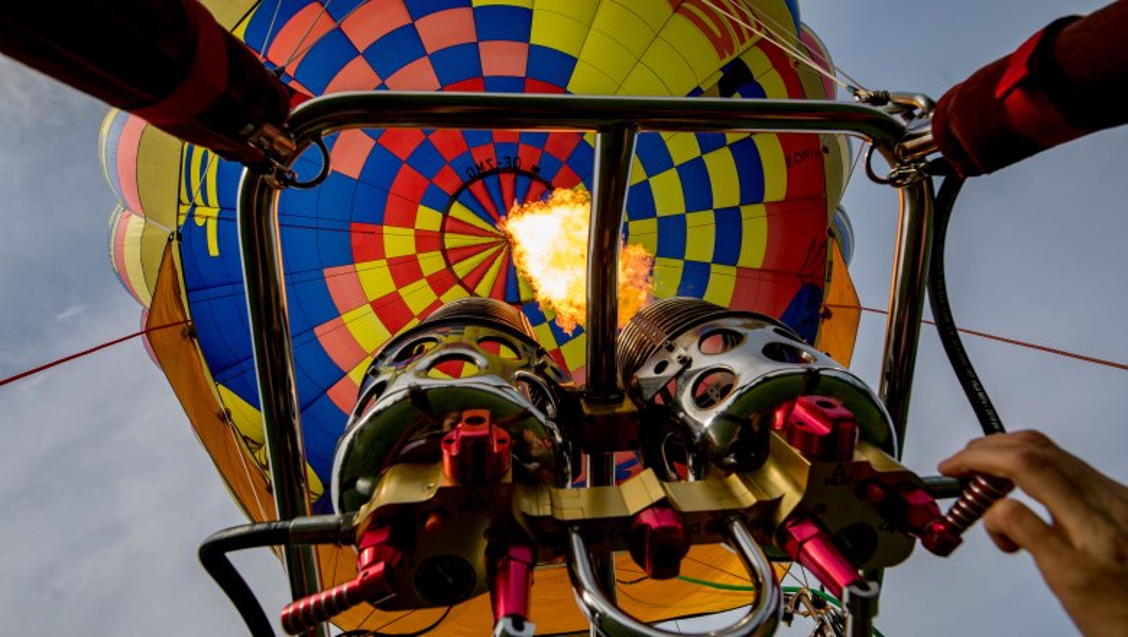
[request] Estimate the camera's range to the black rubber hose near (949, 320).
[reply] Seen from the camera, the black rubber hose near (949, 320) lies at a depth of 76.8 cm.
